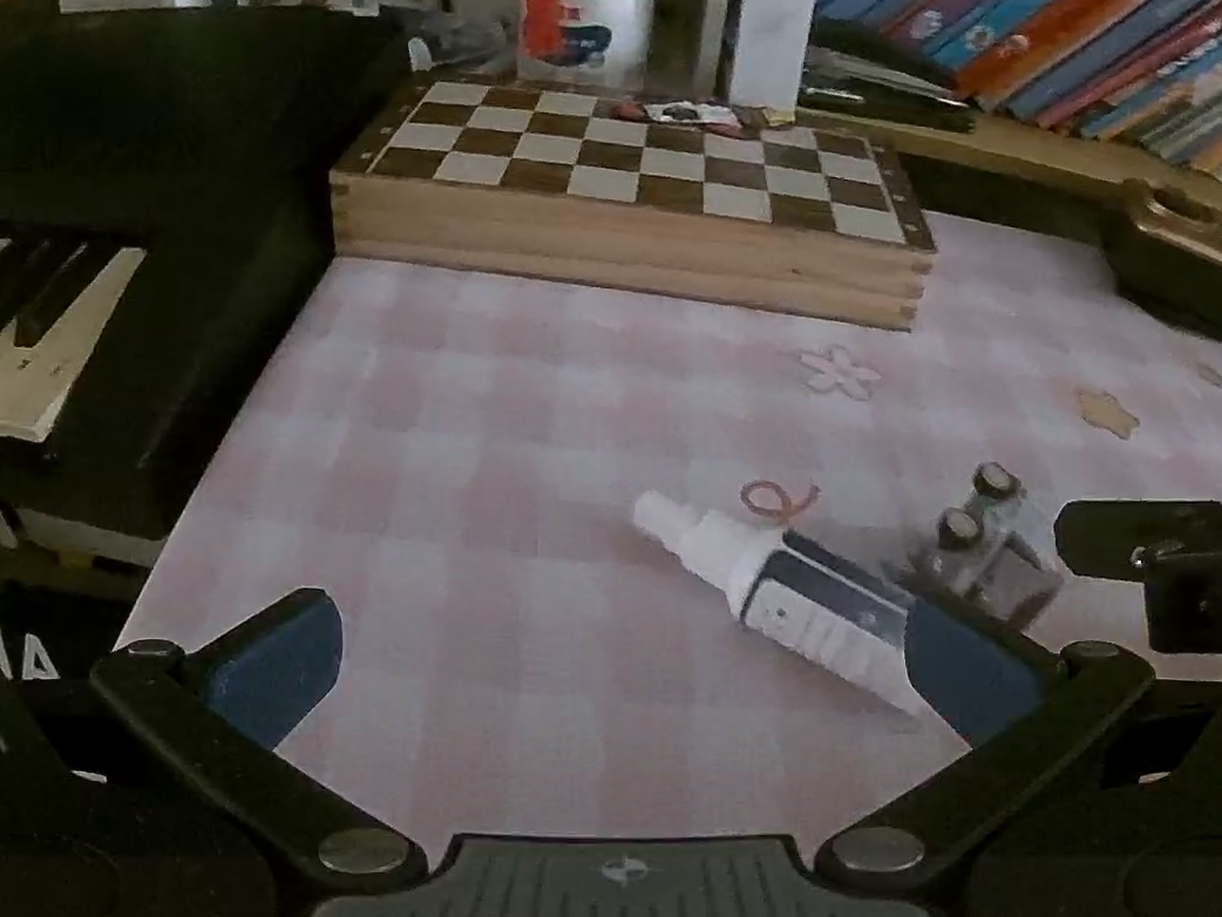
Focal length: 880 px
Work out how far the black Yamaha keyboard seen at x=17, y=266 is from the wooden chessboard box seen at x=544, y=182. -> 10.6 in
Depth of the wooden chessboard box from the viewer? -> 15.6 in
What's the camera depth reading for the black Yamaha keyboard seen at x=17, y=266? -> 14.1 in
